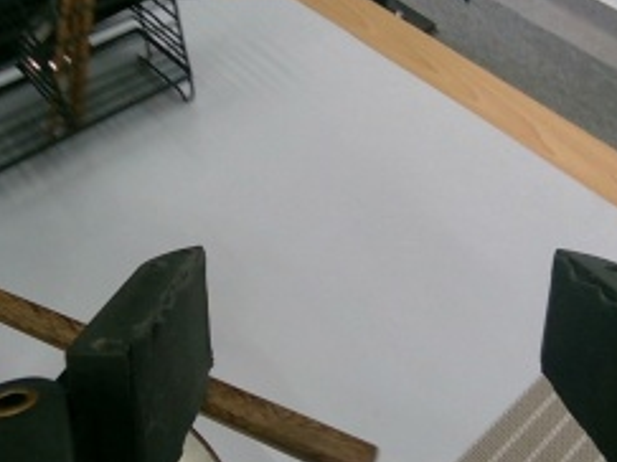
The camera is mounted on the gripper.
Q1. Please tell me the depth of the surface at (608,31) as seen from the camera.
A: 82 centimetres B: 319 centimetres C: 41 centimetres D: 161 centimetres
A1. D

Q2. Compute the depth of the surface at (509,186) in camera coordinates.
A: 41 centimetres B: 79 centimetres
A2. A

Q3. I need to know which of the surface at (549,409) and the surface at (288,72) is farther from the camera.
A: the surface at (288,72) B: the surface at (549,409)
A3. A

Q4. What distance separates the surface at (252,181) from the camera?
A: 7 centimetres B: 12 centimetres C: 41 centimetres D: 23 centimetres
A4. C

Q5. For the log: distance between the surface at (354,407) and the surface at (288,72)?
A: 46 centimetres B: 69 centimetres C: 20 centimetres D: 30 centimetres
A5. D

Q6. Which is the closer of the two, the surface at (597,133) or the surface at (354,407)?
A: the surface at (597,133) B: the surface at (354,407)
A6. B

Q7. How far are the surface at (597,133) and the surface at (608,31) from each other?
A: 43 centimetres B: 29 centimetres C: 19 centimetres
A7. A

